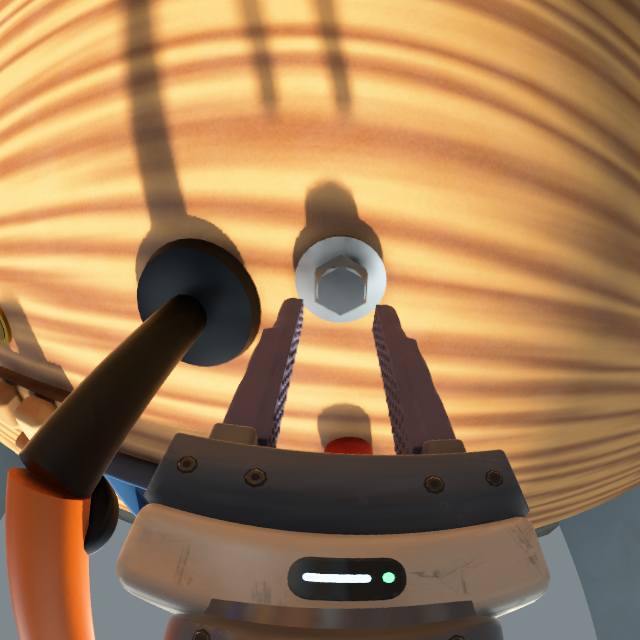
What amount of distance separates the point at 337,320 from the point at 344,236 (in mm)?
66

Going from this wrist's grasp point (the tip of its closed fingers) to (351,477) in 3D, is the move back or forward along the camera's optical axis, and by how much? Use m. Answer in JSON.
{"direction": "back", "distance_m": 0.113}

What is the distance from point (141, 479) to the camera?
0.327m

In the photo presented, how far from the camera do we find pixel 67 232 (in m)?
0.211

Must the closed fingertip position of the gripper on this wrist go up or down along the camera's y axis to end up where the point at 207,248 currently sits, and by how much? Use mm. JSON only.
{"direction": "up", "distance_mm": 51}

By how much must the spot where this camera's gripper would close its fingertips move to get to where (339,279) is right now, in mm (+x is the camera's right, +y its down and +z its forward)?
(2, -24, 27)

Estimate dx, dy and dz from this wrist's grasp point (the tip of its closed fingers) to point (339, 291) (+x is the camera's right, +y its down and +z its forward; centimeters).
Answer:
(0.3, -1.6, 3.1)

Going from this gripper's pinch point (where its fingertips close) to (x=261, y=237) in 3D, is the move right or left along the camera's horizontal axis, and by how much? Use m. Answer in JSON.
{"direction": "left", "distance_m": 0.054}

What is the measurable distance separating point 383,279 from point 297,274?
6.4 cm

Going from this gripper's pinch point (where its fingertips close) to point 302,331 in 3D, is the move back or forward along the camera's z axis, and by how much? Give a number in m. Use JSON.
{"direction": "forward", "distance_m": 0.078}

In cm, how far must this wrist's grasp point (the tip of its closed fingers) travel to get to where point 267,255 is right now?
8.5

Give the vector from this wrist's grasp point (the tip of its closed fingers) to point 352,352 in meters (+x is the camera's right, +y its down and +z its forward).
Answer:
(0.017, 0.031, 0.085)

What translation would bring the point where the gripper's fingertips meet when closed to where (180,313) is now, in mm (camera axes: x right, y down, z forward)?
(-109, -2, 26)

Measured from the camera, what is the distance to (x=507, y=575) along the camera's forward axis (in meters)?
0.030

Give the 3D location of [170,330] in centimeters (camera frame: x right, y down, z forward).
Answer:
(-9.7, 0.7, 17.6)

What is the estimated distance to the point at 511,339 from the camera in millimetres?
239

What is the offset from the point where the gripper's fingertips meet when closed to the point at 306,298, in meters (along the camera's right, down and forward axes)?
(-0.021, -0.013, 0.056)

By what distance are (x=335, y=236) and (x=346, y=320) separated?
2.60 inches

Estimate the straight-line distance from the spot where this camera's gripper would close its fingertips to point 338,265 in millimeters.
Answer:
41

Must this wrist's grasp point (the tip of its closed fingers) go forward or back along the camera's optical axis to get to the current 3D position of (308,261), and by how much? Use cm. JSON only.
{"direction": "forward", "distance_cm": 4.3}
